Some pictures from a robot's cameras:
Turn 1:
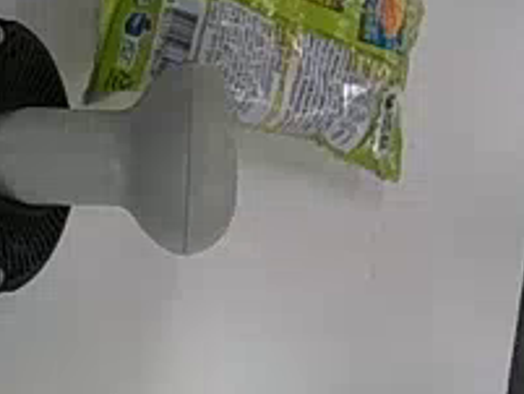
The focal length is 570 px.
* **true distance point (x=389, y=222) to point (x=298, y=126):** 148 millimeters
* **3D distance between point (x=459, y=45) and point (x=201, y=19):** 286 millimeters
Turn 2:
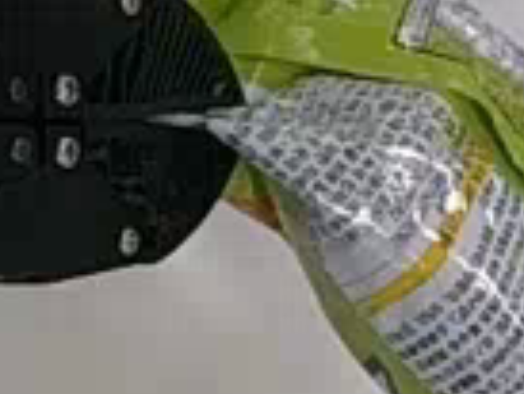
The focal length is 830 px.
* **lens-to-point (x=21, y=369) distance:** 313 millimeters
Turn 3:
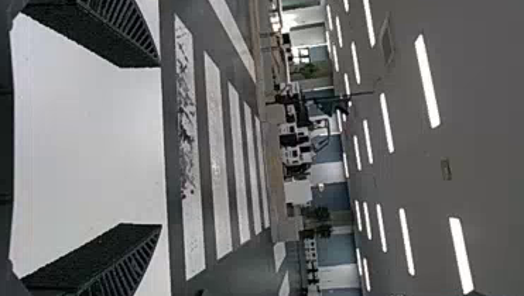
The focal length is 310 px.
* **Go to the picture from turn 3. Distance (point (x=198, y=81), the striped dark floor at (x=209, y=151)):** 736 millimeters
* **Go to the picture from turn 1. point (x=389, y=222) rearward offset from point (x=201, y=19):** 170 millimeters
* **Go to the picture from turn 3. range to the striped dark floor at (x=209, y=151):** 3224 millimeters
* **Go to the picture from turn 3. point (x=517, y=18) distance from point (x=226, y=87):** 3113 millimeters
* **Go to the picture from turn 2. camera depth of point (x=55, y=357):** 320 millimeters
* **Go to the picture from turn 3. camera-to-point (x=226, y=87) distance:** 4195 millimeters
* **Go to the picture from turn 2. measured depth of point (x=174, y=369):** 338 millimeters
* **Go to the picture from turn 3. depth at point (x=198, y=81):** 3150 millimeters
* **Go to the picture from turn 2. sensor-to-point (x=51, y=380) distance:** 317 millimeters
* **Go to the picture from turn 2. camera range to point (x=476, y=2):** 489 millimeters
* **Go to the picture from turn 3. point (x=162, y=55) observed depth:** 2390 millimeters
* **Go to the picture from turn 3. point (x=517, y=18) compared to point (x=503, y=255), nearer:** point (x=517, y=18)
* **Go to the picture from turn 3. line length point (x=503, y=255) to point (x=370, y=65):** 5194 millimeters
